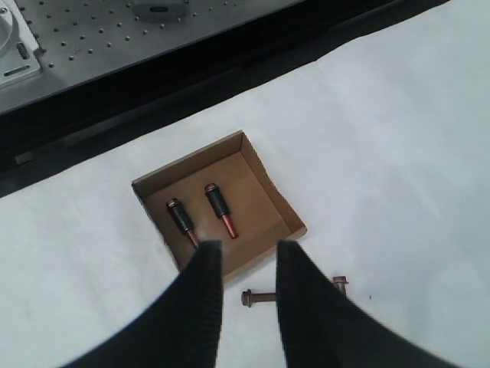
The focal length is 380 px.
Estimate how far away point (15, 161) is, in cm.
45.0
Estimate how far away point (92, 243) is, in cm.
43.8
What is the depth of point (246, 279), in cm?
44.6
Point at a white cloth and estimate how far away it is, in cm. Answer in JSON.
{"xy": [377, 128], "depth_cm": 54.3}
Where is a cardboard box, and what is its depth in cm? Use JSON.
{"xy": [264, 218], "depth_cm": 47.5}
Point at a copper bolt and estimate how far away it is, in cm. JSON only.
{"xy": [342, 281], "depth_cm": 45.0}
